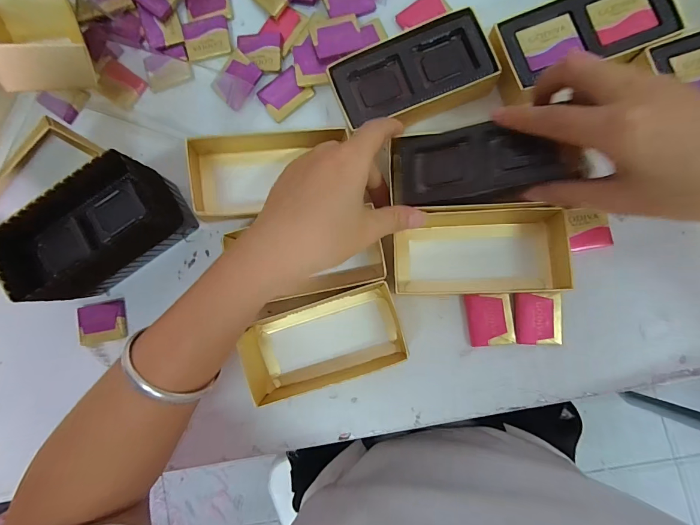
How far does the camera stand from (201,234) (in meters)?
0.299

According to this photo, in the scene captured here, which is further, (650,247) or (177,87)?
(177,87)

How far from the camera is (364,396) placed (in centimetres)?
27.8

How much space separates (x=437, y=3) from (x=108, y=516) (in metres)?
0.420

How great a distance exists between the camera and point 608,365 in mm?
259

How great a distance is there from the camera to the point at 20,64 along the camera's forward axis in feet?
0.789

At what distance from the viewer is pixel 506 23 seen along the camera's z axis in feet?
0.816

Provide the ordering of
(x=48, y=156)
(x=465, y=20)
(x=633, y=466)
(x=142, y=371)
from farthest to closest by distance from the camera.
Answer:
(x=633, y=466)
(x=48, y=156)
(x=465, y=20)
(x=142, y=371)

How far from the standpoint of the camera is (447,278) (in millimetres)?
276

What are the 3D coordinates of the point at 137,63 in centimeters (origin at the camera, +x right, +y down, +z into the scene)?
(-18.7, -17.5, 30.6)

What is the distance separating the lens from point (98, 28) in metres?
0.315

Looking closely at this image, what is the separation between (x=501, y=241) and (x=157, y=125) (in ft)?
1.013

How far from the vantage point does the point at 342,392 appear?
0.923ft

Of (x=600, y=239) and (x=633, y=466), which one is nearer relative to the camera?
(x=600, y=239)

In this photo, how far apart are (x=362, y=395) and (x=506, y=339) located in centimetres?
11.7

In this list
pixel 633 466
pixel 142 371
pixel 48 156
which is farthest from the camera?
pixel 633 466

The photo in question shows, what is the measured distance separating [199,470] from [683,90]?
1.327m

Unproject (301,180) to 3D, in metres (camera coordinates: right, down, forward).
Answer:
(-0.029, -0.049, 0.209)

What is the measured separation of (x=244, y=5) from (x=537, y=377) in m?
0.389

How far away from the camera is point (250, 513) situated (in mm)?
1023

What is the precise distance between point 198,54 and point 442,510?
0.406 m

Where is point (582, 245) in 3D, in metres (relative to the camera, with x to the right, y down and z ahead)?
(0.171, -0.013, 0.261)
